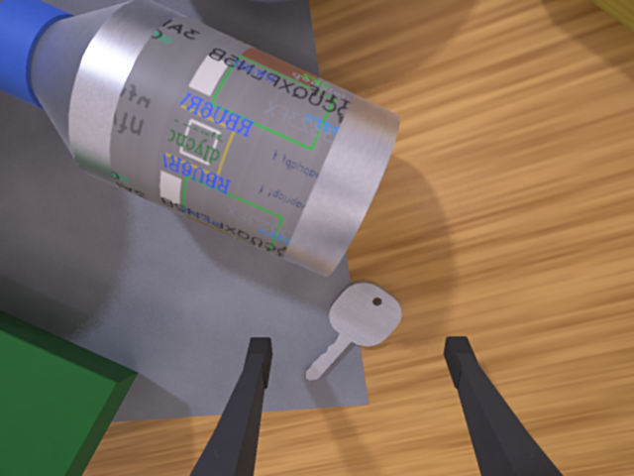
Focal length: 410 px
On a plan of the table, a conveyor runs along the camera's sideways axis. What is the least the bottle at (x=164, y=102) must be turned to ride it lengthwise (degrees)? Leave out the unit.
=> 23
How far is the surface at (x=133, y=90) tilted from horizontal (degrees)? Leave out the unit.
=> 15
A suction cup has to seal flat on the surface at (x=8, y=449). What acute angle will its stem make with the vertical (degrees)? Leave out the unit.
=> 35
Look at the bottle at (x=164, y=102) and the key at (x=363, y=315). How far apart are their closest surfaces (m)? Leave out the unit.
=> 0.025
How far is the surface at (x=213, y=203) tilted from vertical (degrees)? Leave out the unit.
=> 64
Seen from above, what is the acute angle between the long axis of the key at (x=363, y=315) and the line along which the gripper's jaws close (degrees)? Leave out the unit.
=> 53
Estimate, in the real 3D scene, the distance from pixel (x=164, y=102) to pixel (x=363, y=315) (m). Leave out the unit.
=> 0.115
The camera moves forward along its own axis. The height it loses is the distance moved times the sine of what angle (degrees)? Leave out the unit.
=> 69
